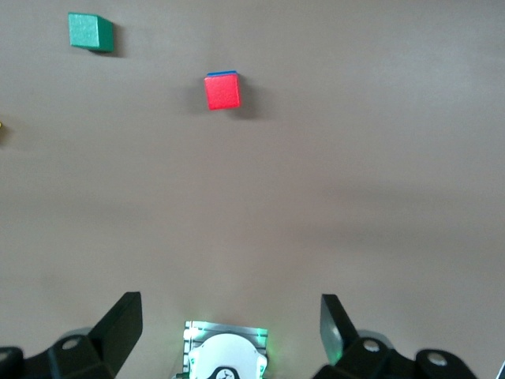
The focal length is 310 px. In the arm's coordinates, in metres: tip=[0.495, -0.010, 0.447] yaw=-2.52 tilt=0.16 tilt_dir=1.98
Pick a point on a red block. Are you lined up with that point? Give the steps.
Red block: at (222, 87)
Where the gripper would land: (254, 159)
Offset right in the picture: about -0.050 m
Offset up in the picture: about 0.132 m
Picture right, in the arm's axes = (cos(yaw), sin(yaw)) = (cos(-2.52), sin(-2.52)) = (-0.813, -0.582)
Picture up, in the arm's axes = (-sin(yaw), cos(yaw)) = (0.582, -0.813)
Move = offset right * picture right + offset up * picture up = -0.050 * (-0.813, -0.582) + 0.132 * (0.582, -0.813) = (0.117, -0.078) m
New position = tip + move = (0.495, -0.010) + (0.117, -0.078) = (0.612, -0.088) m
Distance to move = sqrt(0.117^2 + (-0.078)^2) = 0.141 m
Lined up (within 0.02 m)? 0.141 >= 0.02, so no
